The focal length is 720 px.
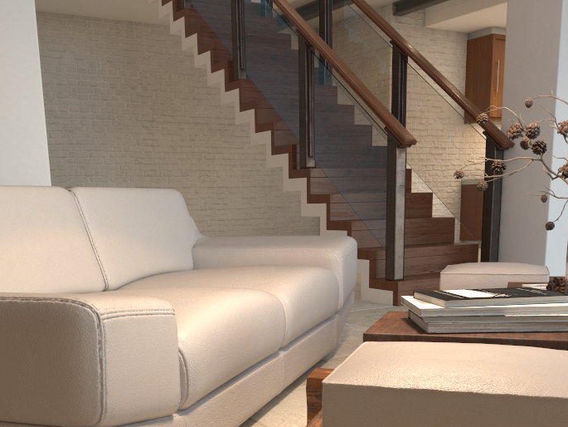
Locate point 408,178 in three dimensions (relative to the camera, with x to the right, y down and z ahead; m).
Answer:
(1.01, -0.27, 6.10)

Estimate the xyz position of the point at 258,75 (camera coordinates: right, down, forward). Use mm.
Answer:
(-212, -1086, 6274)

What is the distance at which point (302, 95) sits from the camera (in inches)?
223

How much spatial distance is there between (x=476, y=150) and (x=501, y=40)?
17.4ft

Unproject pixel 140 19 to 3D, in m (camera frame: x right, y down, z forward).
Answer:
(-1.75, -2.28, 9.50)

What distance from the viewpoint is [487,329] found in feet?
5.37

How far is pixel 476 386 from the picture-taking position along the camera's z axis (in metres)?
1.06

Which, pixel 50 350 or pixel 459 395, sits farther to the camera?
pixel 50 350

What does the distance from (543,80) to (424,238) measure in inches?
51.1

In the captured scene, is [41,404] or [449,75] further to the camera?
[449,75]

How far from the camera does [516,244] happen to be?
5202 mm

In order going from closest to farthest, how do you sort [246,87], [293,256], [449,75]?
[293,256]
[246,87]
[449,75]

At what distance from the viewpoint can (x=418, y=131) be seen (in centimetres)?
598

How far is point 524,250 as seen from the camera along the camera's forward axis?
5.14 meters

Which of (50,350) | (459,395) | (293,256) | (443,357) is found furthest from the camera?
(293,256)

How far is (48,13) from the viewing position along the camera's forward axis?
29.7 ft

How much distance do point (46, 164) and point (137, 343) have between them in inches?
77.2

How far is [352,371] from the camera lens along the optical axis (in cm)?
116

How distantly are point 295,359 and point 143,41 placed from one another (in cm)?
777

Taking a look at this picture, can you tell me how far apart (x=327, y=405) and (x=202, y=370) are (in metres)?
0.67

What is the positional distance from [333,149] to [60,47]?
4.97m

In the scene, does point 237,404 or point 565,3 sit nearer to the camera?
point 237,404

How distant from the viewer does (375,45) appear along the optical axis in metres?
6.42
